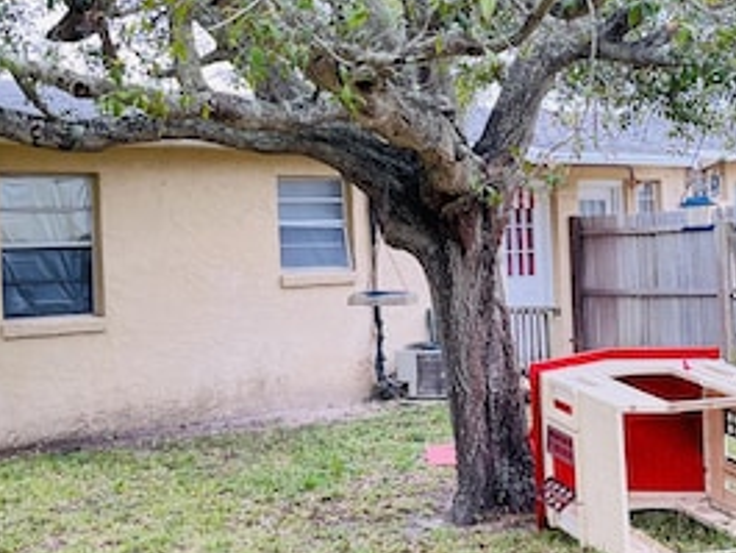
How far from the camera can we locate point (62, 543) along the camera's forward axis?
652cm

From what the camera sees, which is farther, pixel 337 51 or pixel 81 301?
pixel 81 301

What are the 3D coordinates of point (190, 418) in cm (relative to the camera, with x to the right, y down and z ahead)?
(-168, 134, 1101)

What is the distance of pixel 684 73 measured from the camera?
5888mm

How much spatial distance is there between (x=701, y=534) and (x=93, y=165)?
6583 millimetres

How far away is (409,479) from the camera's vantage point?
7.79 meters

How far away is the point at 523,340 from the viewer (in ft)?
41.7

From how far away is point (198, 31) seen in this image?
6.29 metres

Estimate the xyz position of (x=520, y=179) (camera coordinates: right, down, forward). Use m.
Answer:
(0.85, -0.54, 6.31)

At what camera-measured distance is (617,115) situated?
7.94 m

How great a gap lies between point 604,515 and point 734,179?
34.6ft

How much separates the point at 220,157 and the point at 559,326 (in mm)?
4340

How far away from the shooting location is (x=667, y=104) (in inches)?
285

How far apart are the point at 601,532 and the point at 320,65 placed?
2.62 metres

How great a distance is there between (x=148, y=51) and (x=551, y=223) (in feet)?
25.5

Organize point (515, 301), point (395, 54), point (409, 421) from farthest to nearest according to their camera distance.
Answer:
point (515, 301) > point (409, 421) > point (395, 54)

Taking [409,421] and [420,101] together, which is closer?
[420,101]

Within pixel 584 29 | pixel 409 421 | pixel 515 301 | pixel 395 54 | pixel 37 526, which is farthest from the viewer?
pixel 515 301

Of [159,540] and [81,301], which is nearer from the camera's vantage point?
[159,540]

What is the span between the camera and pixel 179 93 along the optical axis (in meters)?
5.44

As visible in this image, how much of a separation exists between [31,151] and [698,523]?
21.8ft

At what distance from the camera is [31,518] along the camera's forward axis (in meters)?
7.22

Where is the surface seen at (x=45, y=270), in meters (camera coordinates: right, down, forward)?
(-2.91, -0.06, 10.47)
